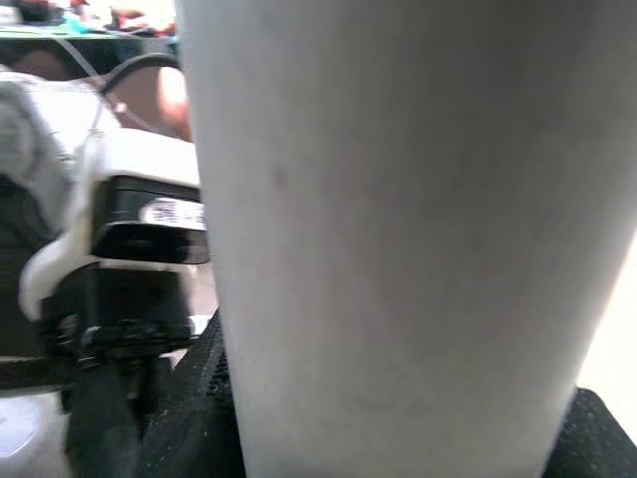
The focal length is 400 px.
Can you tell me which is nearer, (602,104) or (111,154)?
(602,104)

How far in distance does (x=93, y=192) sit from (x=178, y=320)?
0.052 meters

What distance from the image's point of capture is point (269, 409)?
0.059 m

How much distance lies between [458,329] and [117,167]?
0.106 m

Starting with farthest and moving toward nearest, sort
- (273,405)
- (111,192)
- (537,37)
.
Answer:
(111,192)
(273,405)
(537,37)

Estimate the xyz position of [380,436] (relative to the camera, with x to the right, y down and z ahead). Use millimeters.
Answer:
(9, 29, 57)

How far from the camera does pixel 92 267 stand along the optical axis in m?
0.130

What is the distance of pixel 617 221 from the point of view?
4.8 cm

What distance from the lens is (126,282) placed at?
0.136 m

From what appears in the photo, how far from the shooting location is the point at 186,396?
2.44 inches

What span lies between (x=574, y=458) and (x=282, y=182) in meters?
0.060

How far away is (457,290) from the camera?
4.8 centimetres

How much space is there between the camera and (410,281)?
4.8cm

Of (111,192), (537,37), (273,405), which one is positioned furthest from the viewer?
(111,192)

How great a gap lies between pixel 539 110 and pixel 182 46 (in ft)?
0.139

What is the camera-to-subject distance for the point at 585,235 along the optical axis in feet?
0.155

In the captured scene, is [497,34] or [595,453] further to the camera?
[595,453]

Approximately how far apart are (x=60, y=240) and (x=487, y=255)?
0.136 metres

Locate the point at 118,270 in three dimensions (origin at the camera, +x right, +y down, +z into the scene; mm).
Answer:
(-67, 12, 135)

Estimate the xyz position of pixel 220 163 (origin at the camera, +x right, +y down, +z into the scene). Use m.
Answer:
(-0.013, -0.009, 0.052)

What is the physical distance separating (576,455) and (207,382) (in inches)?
2.27

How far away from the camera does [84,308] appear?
126mm

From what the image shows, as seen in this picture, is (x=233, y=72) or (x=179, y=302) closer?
(x=233, y=72)
